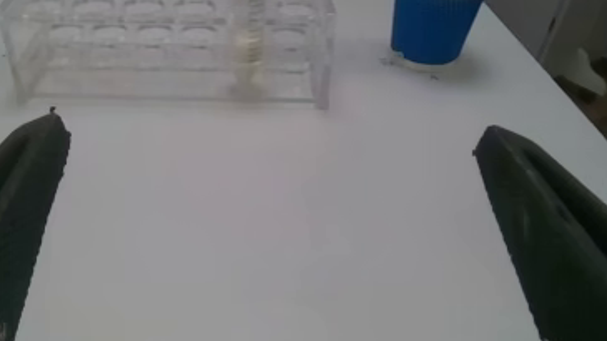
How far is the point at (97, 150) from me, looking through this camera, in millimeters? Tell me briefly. Looking through the camera, the point at (97, 150) is about 355 millimeters away.
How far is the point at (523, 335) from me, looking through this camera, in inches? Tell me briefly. The z-distance from the camera to the point at (523, 335) is 11.2 inches.
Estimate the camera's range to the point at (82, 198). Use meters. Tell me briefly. From the lens, the point at (82, 198) is about 0.320 meters away.
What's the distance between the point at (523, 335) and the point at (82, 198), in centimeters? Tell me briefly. The real-world distance between the point at (523, 335) and the point at (82, 198) is approximately 25.5 centimeters.
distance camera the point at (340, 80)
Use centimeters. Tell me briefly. The estimated depth of the point at (340, 80) from the camera is 45.4 centimeters.
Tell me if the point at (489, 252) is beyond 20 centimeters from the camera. Yep
